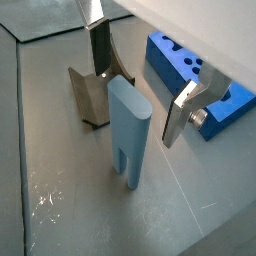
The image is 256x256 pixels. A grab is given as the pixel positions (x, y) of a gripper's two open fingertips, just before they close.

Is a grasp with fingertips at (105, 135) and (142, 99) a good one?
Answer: Yes

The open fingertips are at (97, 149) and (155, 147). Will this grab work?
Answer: No

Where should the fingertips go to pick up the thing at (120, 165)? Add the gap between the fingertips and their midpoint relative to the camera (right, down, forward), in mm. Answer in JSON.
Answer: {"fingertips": [[100, 117], [153, 119]], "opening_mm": 62, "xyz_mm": [3, -8, 182]}

